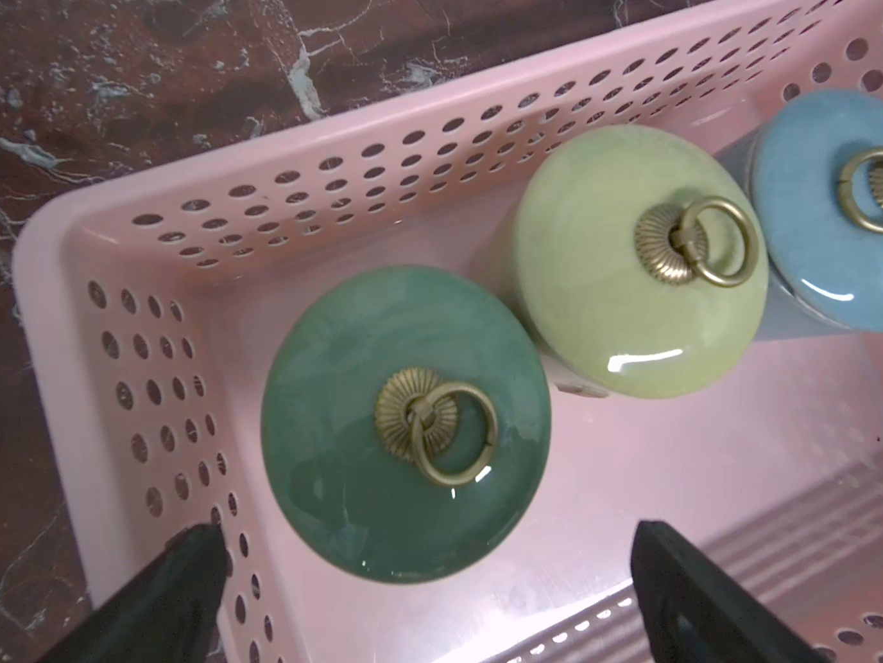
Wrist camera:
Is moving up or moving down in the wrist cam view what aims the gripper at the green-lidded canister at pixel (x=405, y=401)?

Up

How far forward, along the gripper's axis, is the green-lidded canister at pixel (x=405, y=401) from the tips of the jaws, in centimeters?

2.2 centimeters

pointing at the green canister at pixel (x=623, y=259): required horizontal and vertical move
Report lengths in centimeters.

Right by 5.5 centimeters / up by 4.2 centimeters

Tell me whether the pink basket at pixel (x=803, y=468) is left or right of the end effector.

Right

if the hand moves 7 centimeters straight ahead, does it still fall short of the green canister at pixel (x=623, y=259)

No

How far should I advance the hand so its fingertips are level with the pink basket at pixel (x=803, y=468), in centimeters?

9.5 centimeters

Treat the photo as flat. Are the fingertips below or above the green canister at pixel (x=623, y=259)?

Below

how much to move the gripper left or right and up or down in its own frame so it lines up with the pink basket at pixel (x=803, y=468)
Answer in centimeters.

Right by 19.0 centimeters / down by 8.3 centimeters

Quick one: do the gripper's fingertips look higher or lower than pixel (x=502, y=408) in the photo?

Lower

